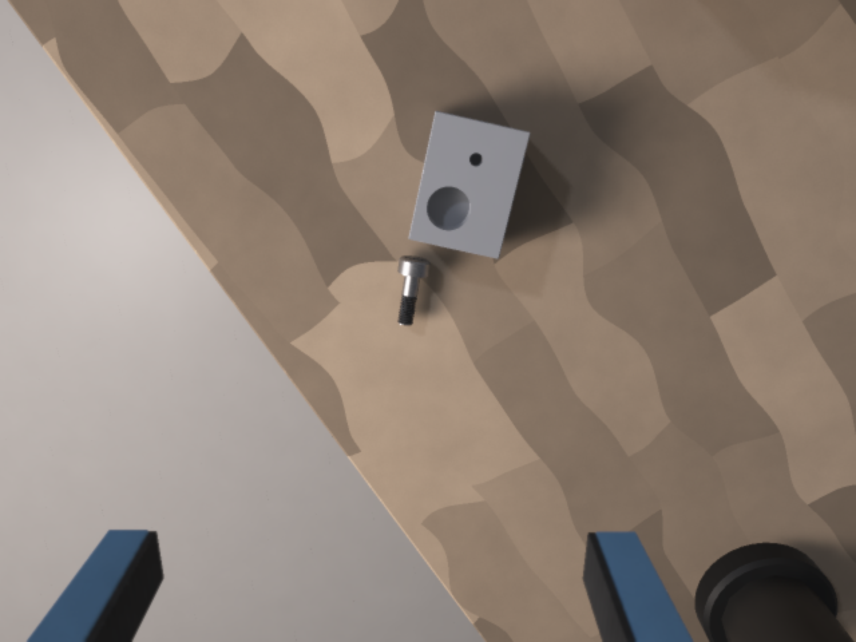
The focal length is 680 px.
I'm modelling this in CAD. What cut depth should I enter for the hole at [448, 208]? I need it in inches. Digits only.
0.5
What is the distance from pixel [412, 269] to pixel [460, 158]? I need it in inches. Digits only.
2.9
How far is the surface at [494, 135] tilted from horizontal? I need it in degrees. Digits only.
0
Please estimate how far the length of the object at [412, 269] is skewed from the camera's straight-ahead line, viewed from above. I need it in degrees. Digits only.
4
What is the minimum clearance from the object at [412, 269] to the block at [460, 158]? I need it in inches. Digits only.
0.6
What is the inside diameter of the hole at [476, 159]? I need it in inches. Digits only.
0.3
